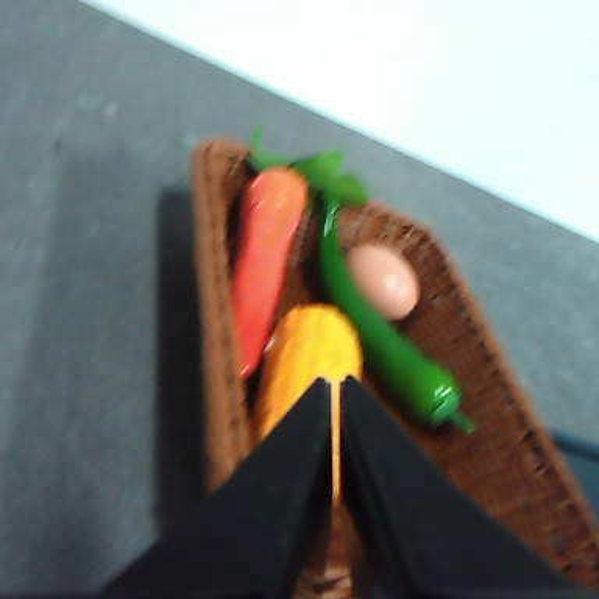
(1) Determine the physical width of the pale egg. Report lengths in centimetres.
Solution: The real-world width of the pale egg is close to 5.7 centimetres.
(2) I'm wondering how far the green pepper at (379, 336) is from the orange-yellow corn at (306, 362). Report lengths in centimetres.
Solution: The actual distance between the orange-yellow corn and the green pepper is close to 10.3 centimetres.
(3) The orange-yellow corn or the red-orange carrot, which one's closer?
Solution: Of the red-orange carrot and the orange-yellow corn, the camera is closer to the orange-yellow corn.
